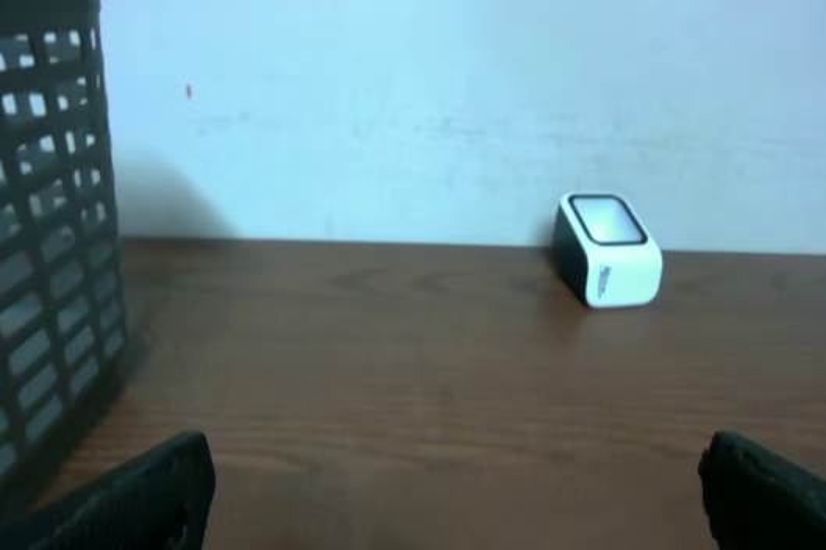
1. Looking at the image, is the basket at 38,327 situated on the gripper's left or right?
Left, I think.
2. 7.5 centimeters forward along the gripper axis — would that still leave it short of the basket at 38,327?
yes
